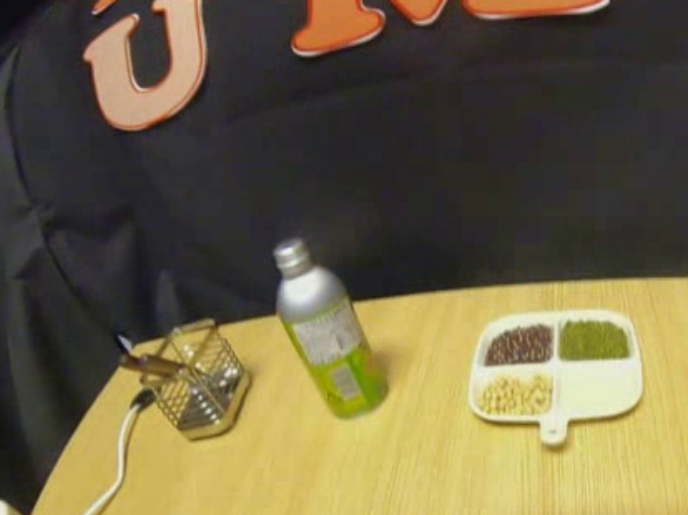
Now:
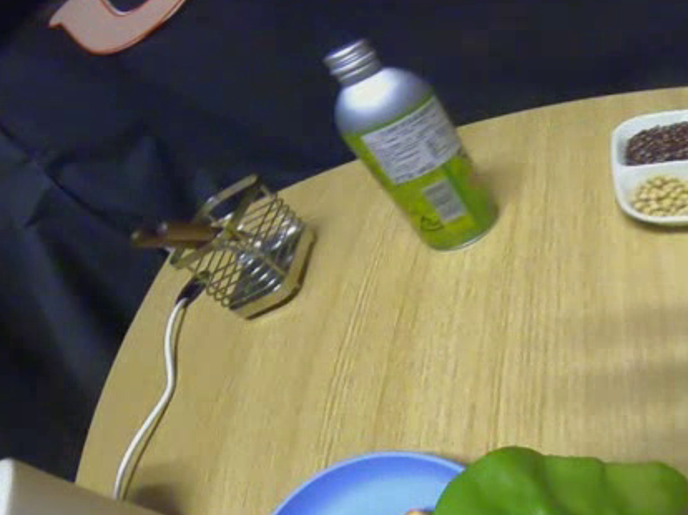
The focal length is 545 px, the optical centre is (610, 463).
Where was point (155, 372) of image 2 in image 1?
[108, 461]
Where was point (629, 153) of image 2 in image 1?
[488, 354]
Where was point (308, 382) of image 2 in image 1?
[230, 503]
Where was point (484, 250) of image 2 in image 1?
[371, 423]
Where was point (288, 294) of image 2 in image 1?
[224, 428]
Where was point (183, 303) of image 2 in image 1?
[137, 407]
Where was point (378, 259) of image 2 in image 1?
[295, 415]
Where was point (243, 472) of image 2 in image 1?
out of view
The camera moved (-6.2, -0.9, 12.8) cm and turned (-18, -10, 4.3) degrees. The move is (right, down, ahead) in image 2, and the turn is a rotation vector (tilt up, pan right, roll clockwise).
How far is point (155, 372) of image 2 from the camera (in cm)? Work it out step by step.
Match in image 1: (108, 461)
Lens distortion: too large to triangulate
Estimated depth ≈ 42.2 cm
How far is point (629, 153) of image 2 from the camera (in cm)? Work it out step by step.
Match in image 1: (488, 354)
Lens distortion: too large to triangulate
Estimated depth ≈ 35.9 cm
